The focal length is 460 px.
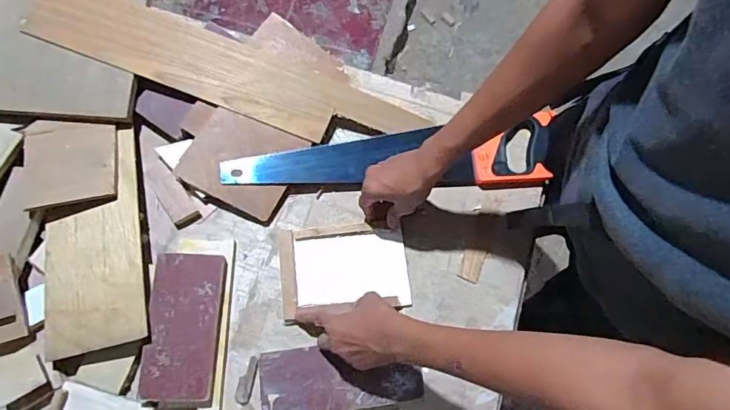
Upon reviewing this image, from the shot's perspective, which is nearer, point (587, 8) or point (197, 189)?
point (587, 8)

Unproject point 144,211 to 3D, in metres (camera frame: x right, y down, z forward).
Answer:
(-0.326, 0.009, 0.682)

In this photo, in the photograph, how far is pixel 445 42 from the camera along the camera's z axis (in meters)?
1.580

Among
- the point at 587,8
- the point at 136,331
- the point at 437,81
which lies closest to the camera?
the point at 587,8

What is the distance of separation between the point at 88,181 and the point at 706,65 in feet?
2.341

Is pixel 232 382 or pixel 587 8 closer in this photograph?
pixel 587 8

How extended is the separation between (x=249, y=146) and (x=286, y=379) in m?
0.341

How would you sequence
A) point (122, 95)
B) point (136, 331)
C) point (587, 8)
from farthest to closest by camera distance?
point (122, 95), point (136, 331), point (587, 8)

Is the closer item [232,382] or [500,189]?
[232,382]

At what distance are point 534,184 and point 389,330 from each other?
0.373m

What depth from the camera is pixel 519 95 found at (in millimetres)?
475

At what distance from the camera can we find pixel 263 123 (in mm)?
708

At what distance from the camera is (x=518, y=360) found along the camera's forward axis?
1.343 feet

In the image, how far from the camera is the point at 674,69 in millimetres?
310

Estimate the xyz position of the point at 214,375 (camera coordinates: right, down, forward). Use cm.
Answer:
(-20.3, 23.0, 62.1)

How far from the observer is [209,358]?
62.2 cm

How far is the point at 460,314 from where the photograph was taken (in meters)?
0.676

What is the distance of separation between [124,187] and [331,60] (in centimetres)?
37.0

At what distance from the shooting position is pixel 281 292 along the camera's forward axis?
67.5cm

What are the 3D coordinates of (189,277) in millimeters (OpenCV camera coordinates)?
(-244, 101, 644)

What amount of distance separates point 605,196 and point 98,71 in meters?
0.701

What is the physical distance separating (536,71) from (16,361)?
733mm

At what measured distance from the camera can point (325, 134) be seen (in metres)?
0.721
